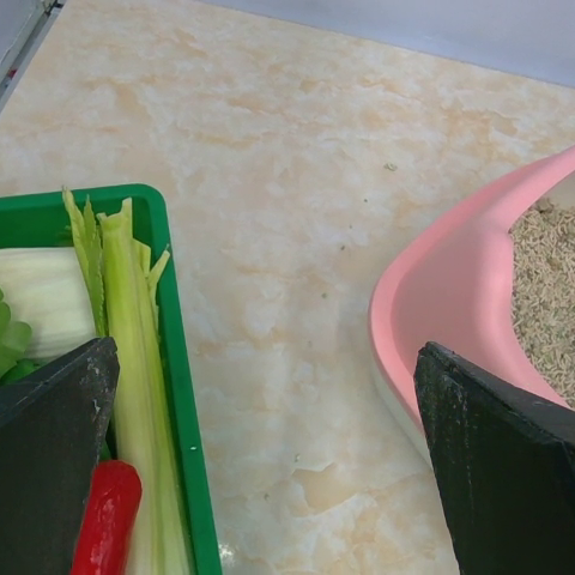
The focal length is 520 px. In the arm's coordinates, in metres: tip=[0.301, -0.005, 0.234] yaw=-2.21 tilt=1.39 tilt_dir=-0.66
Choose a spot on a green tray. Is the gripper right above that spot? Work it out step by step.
Green tray: pixel (4, 222)
Going straight down, the gripper lands at: (221, 480)
Gap right in the image ≈ -0.154 m
Gap up in the image ≈ 0.151 m
Image right, in the arm's axes = (cos(yaw), sin(yaw)) = (cos(-2.21), sin(-2.21)) = (-0.597, -0.803)
Image up, in the arm's axes = (-sin(yaw), cos(yaw)) = (0.803, -0.597)
Move = gap right × image right + gap up × image up = -0.154 × (-0.597, -0.803) + 0.151 × (0.803, -0.597) = (0.213, 0.034) m
New position = tip + move = (0.301, -0.005) + (0.213, 0.034) = (0.514, 0.029) m
Distance to move = √(0.213² + 0.034²) = 0.216 m
Lined up (within 0.02 m)? 0.216 ≥ 0.02, so no
